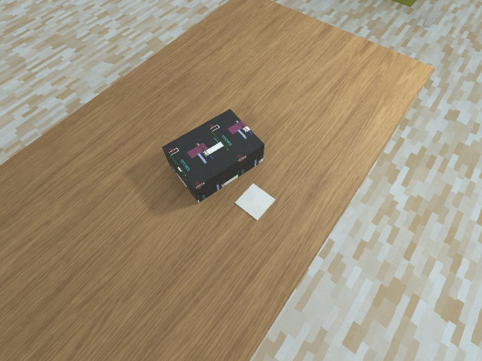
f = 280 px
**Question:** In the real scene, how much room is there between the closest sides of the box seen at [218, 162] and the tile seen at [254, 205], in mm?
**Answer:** 27 mm.

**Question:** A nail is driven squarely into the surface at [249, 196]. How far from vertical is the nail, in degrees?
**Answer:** 0 degrees.

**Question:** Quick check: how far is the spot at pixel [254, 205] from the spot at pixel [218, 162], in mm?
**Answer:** 100 mm.

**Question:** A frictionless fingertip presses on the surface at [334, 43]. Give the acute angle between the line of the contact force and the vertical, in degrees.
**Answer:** 0 degrees.

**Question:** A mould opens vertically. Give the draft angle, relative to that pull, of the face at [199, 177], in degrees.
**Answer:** 90 degrees.

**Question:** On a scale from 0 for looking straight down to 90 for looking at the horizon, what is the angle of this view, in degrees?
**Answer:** 29 degrees.

